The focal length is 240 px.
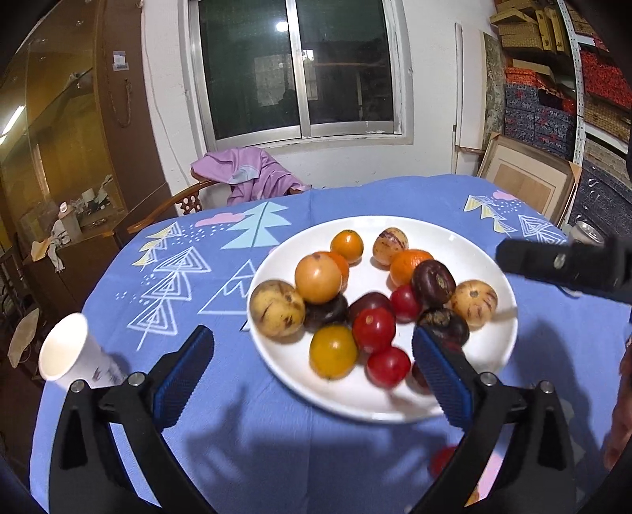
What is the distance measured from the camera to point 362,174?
125.4 centimetres

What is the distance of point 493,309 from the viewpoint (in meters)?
0.164

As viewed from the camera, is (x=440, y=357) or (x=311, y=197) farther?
(x=311, y=197)

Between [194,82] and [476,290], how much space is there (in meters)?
1.464

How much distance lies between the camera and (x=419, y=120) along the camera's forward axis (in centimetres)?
108.7

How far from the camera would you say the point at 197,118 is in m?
1.047

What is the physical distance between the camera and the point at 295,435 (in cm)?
14.0

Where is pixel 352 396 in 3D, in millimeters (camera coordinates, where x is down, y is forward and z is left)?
(93, 147, -27)

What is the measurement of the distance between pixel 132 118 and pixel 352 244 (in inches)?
46.67

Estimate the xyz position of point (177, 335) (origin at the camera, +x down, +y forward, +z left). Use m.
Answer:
(0.080, 0.222, 0.144)

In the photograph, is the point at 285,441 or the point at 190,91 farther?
the point at 190,91

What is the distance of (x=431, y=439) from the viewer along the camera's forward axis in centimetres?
12.2

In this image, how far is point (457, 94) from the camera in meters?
0.957

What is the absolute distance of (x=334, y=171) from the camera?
123.6 centimetres

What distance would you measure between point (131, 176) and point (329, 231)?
1.023 m

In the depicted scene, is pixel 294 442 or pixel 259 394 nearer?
pixel 294 442

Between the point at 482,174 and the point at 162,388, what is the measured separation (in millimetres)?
1627

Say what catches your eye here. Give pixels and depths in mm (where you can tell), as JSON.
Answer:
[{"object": "white plate", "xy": [466, 245], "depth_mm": 246}, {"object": "white paper cup", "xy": [69, 352]}, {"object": "purple cloth", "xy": [249, 174], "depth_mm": 895}, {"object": "glass cabinet", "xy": [59, 131]}]
